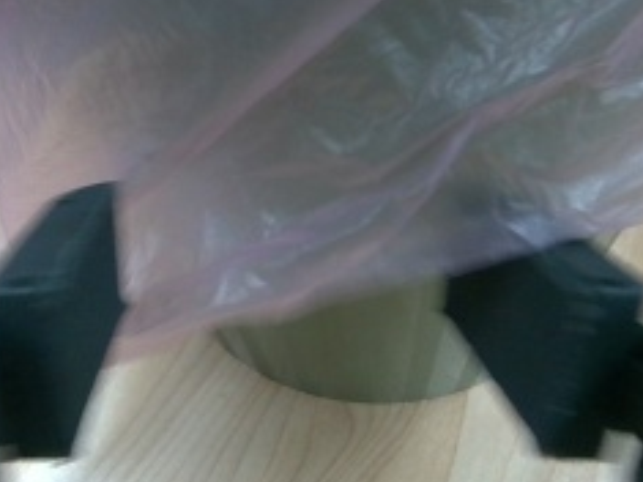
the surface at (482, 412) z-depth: 20.6 centimeters
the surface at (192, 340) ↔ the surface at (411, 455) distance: 8.8 centimeters
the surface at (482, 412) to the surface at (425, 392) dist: 2.0 centimeters
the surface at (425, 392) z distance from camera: 20.4 centimeters
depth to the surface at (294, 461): 19.8 centimeters
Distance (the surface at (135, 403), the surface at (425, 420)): 10.2 centimeters
